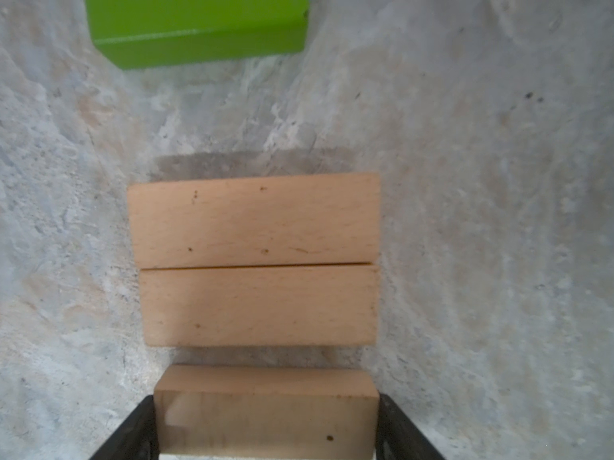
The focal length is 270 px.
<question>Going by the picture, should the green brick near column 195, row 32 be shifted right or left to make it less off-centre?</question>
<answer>right</answer>
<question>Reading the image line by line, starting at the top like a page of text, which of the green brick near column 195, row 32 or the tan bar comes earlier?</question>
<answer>the green brick</answer>
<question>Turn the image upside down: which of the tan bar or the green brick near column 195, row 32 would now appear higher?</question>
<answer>the tan bar</answer>
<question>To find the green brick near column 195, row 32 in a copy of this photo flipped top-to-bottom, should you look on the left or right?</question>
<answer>left</answer>
